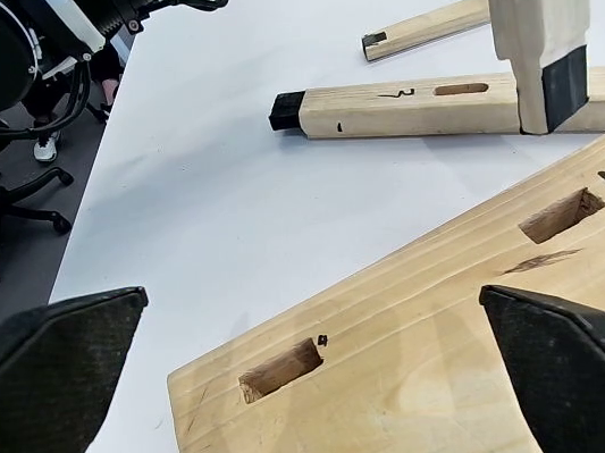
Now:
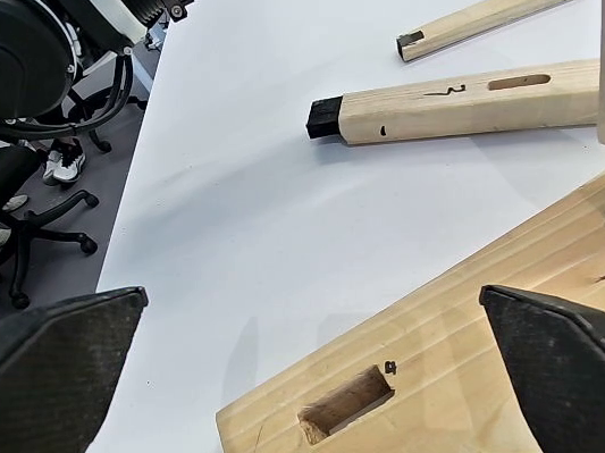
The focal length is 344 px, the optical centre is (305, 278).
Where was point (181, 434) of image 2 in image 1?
[137, 400]
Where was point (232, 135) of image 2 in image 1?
[202, 122]
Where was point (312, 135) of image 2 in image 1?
[275, 127]
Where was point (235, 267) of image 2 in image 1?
[197, 249]
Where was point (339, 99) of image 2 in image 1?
[302, 94]
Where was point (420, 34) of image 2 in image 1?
[383, 35]
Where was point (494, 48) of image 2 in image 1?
[449, 53]
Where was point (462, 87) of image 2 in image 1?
[411, 91]
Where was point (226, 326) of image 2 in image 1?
[185, 304]
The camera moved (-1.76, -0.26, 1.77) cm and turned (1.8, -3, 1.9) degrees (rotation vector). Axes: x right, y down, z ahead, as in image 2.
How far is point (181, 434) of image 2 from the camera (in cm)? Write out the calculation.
Match in image 1: (137, 400)
Lens distortion: small
Corrected for the turn = (137, 400) rotated by (-1.8, 3, -1.9) degrees = (161, 414)
Disparity in x = 161 - 181 = -20 px
Pixels from centre = 161 - 305 = -144 px
Depth = (focal length × move right - pixels from centre × move ahead) / disparity = (344 × (-1.76) - (-144) × 1.77) / (-20) = (-605.44 - (-254.88)) / (-20) = -350.56 / (-20) = 17.5 cm
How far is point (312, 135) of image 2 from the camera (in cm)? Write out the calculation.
Match in image 1: (275, 127)
Lens distortion: small
Corrected for the turn = (275, 127) rotated by (-1.8, 3, -1.9) degrees = (289, 141)
Disparity in x = 289 - 312 = -23 px
Pixels from centre = 289 - 305 = -16 px
Depth = (focal length × move right - pixels from centre × move ahead) / disparity = (344 × (-1.76) - (-16) × 1.77) / (-23) = (-605.44 - (-28.32)) / (-23) = -577.12 / (-23) = 25.1 cm
